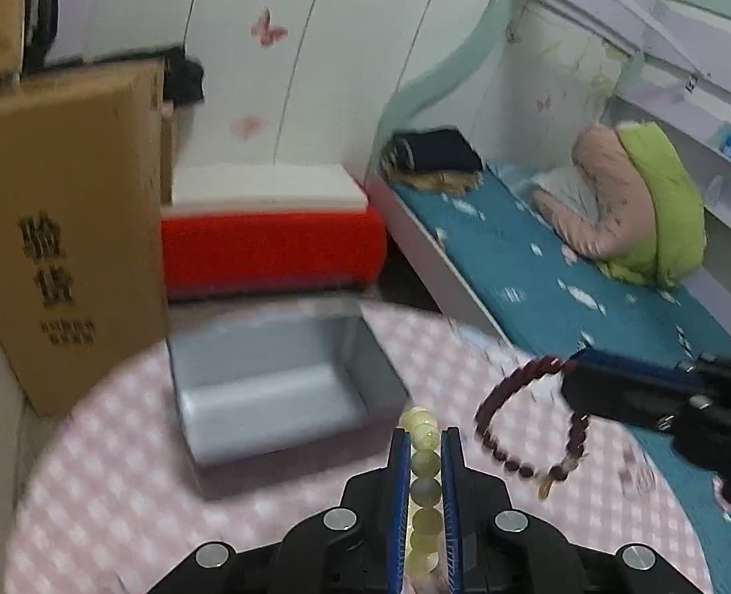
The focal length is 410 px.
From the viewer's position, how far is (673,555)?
0.782ft

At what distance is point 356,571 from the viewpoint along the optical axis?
0.220ft

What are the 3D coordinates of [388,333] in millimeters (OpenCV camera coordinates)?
(22, 35, 404)

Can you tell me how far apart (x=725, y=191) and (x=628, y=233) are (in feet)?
2.079

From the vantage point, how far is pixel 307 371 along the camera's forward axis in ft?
1.115

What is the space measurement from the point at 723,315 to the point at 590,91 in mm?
1252

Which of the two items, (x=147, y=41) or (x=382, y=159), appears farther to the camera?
(x=382, y=159)

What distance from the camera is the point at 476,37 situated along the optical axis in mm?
1358

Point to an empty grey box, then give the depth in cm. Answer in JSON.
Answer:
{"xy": [273, 387], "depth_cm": 32.1}

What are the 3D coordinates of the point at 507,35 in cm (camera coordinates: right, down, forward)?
(53.0, -110.0, 139.0)

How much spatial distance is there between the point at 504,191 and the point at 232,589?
1825 millimetres

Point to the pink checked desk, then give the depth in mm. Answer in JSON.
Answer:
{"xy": [112, 491], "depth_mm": 225}

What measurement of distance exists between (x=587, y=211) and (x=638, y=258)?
0.267 metres

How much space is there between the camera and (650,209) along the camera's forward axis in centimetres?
120.1

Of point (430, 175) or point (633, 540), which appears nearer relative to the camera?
point (633, 540)

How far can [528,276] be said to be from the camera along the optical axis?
116.2cm

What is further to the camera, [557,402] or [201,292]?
[201,292]

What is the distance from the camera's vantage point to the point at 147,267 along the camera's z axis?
2.695 ft

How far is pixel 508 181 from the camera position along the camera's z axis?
68.57 inches
